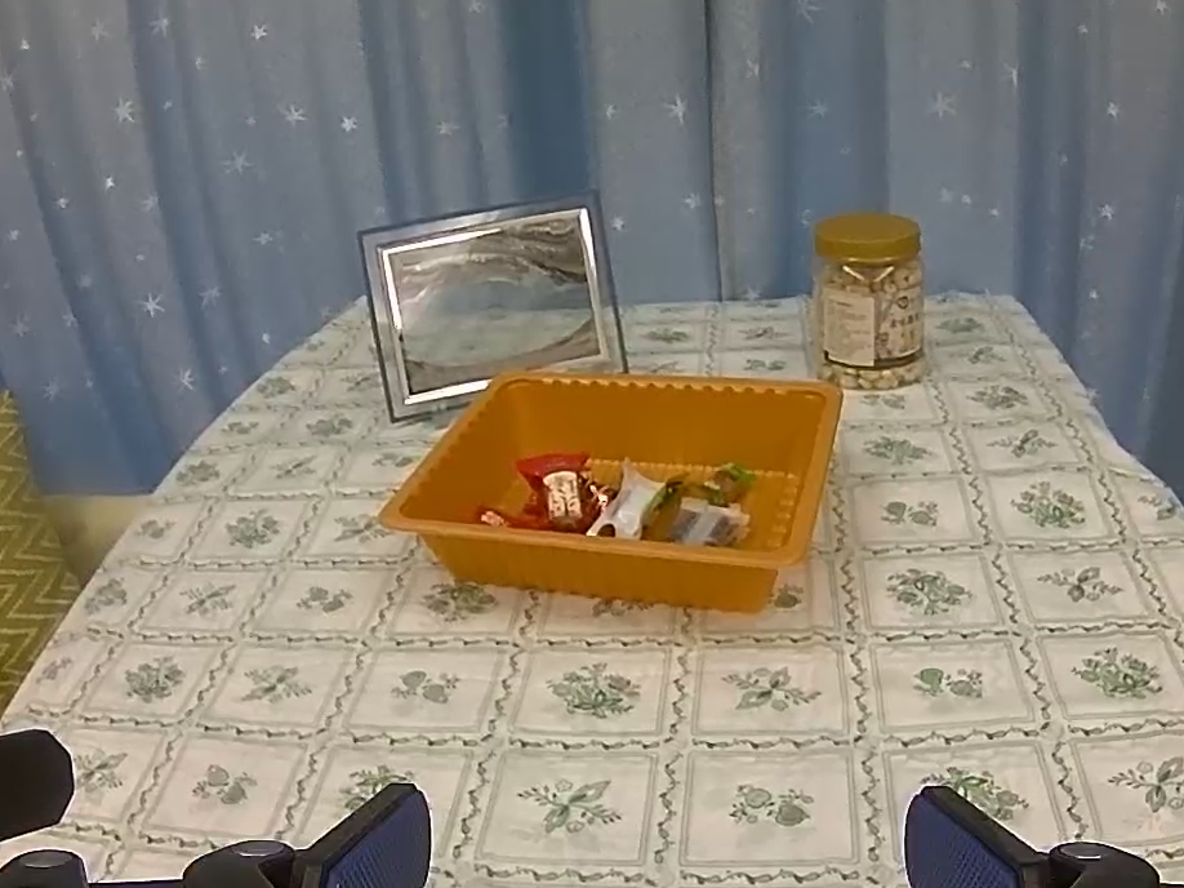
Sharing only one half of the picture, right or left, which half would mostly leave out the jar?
left
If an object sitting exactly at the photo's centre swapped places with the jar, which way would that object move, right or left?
right
